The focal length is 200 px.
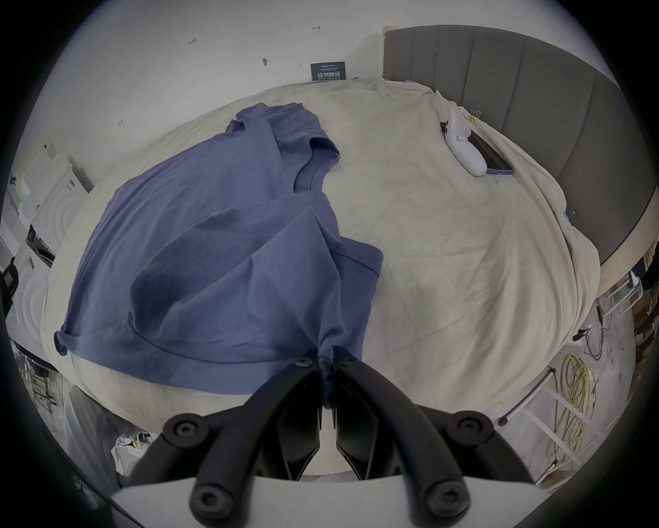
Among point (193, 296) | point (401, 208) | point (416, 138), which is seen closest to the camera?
point (193, 296)

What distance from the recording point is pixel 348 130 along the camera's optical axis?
0.884 feet

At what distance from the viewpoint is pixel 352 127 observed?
0.900 ft

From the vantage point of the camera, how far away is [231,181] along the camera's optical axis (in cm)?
22.9

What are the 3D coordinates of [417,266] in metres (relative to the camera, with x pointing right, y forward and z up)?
(0.072, 0.151, -0.002)

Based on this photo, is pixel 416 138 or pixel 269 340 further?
pixel 416 138

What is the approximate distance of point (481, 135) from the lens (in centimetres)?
25.6

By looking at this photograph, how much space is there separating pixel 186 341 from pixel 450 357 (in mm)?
222

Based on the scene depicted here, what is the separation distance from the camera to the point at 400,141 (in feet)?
0.803

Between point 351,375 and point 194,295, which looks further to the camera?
point 194,295

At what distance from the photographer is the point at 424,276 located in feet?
0.479

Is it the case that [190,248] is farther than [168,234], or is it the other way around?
[168,234]

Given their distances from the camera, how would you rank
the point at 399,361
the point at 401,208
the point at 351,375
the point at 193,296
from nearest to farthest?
the point at 351,375, the point at 399,361, the point at 193,296, the point at 401,208

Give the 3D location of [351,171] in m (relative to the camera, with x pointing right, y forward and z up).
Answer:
(0.026, 0.217, 0.112)

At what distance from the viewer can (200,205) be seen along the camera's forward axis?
0.214 metres

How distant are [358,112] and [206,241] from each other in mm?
364

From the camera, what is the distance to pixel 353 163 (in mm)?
224

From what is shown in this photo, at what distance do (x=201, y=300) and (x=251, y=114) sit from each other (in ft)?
1.297

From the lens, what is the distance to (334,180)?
0.211 metres

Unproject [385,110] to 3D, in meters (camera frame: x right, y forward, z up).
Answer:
(0.116, 0.312, 0.318)

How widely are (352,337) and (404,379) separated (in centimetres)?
4.8

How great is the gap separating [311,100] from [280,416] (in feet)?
1.959
